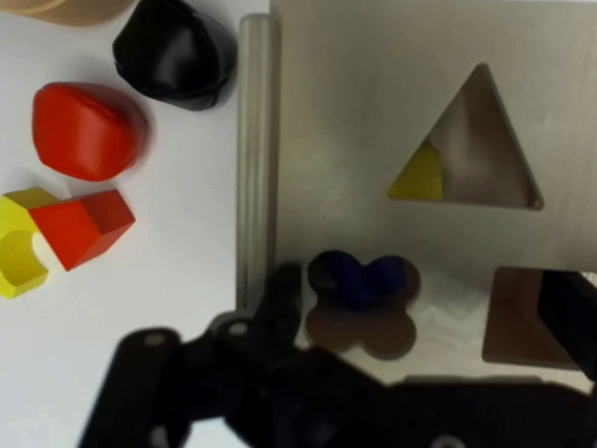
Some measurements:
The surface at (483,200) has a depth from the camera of 14.6 centimetres.
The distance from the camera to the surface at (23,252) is 31.1 centimetres.
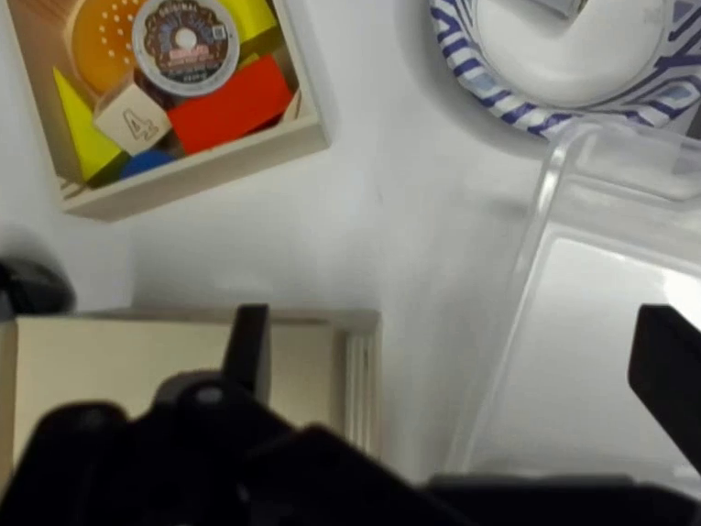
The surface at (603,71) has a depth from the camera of 35.6 centimetres.
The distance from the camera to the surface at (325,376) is 23.4 centimetres.
